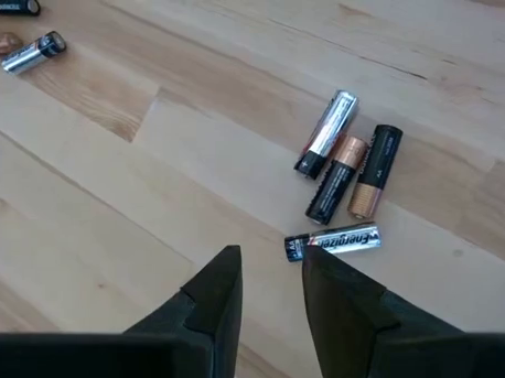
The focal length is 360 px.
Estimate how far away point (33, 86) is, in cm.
27.1
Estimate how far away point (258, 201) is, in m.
0.21
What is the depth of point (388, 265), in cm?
18.9
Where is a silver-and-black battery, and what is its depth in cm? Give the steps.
Pixel: (333, 241)
Endpoints: (286, 250), (378, 233)
Size in pixels = √((378 − 286)² + (250 − 233)²) = 94 px
Real size ≈ 4.8 cm
Depth = focal length × real size / size in pixels = 360 × 4.8 / 94 = 18.4 cm
